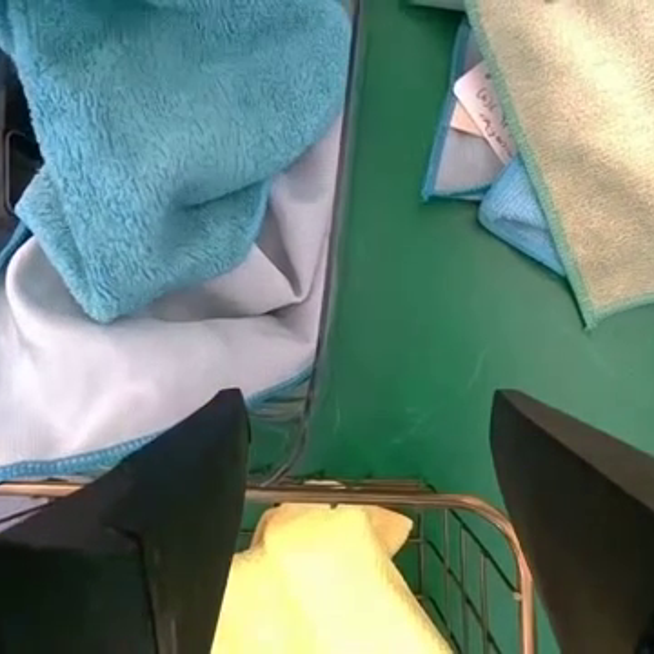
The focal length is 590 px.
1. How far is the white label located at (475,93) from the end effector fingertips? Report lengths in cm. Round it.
23 centimetres.
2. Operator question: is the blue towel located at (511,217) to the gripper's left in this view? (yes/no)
No.
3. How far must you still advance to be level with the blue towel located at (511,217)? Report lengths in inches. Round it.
7 inches.
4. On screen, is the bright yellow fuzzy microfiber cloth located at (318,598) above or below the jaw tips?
Below.
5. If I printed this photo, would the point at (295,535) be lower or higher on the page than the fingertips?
Lower.
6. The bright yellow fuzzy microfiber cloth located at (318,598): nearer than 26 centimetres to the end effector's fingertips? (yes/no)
Yes.
